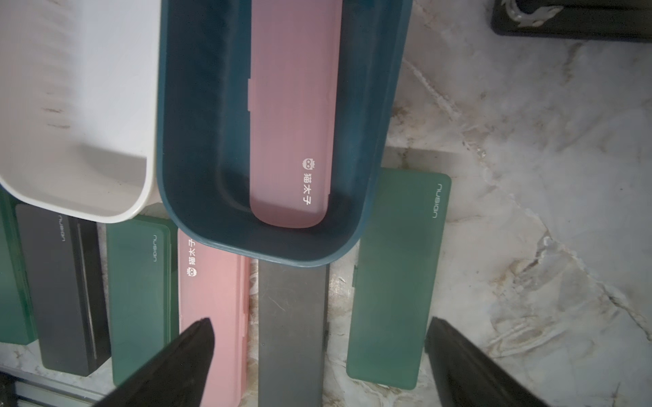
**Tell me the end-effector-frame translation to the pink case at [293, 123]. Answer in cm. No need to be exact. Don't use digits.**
left: three centimetres, up: six centimetres, forward: fourteen centimetres

